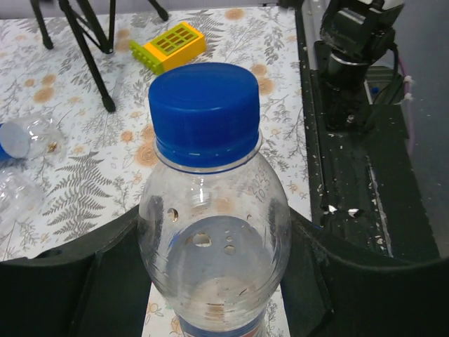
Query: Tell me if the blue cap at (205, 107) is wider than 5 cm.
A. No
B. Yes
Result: A
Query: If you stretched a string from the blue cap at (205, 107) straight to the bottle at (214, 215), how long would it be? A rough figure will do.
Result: 3 cm
